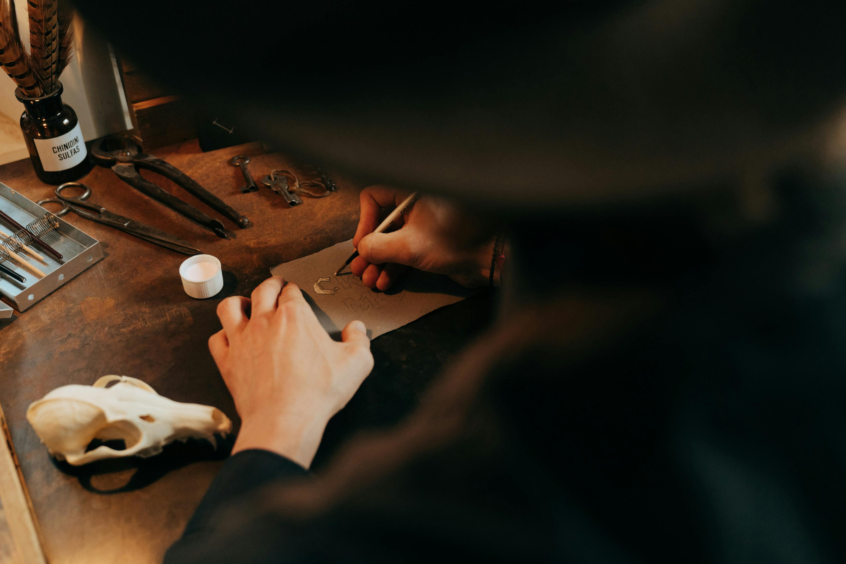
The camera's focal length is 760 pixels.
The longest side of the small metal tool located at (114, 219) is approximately 15.7 cm.
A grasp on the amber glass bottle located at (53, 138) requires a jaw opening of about 5.3 cm.
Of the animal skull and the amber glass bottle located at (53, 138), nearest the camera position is the animal skull.
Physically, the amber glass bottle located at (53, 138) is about 10.1 cm in length.
